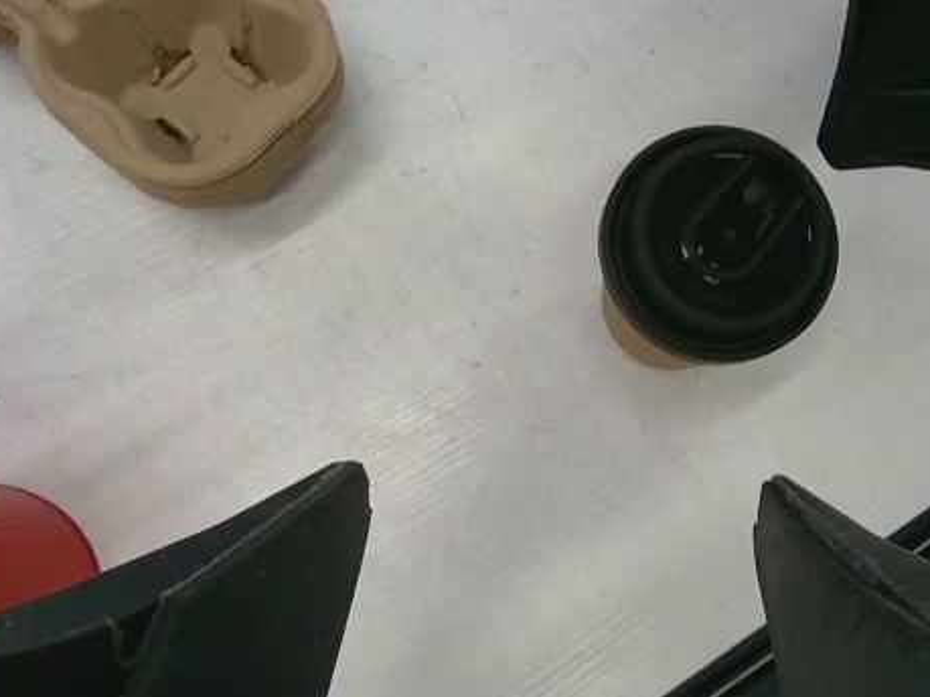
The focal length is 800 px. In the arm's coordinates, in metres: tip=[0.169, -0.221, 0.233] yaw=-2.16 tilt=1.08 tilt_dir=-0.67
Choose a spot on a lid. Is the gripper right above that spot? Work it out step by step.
Lid: pixel (718, 236)
Where the gripper would land: (513, 521)
Gap right in the picture ≈ 0.066 m
Gap up in the picture ≈ 0.098 m
Picture right, in the arm's axes = (cos(yaw), sin(yaw)) = (cos(-2.16), sin(-2.16)) = (-0.556, -0.831)
Picture up, in the arm's axes = (-sin(yaw), cos(yaw)) = (0.831, -0.556)
Move = gap right × picture right + gap up × picture up = 0.066 × (-0.556, -0.831) + 0.098 × (0.831, -0.556) = (0.045, -0.109) m
Goal = tip + move = (0.169, -0.221) + (0.045, -0.109) = (0.214, -0.330) m
Length of the move = √(0.045² + (-0.109)²) = 0.118 m
Lined up (within 0.02 m)? 0.118 ≥ 0.02, so no
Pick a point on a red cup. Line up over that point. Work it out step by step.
Red cup: pixel (11, 548)
Where the gripper would land: (513, 521)
Gap right in the picture ≈ -0.183 m
Gap up in the picture ≈ -0.014 m
Picture right, in the arm's axes = (cos(yaw), sin(yaw)) = (cos(-2.16), sin(-2.16)) = (-0.556, -0.831)
Picture up, in the arm's axes = (-sin(yaw), cos(yaw)) = (0.831, -0.556)
Move = gap right × picture right + gap up × picture up = -0.183 × (-0.556, -0.831) + (-0.014) × (0.831, -0.556) = (0.090, 0.160) m
Goal = tip + move = (0.169, -0.221) + (0.090, 0.160) = (0.259, -0.061) m
Length of the move = √(0.090² + 0.160²) = 0.184 m
Lined up before moving (within 0.02 m)? 0.184 ≥ 0.02, so no
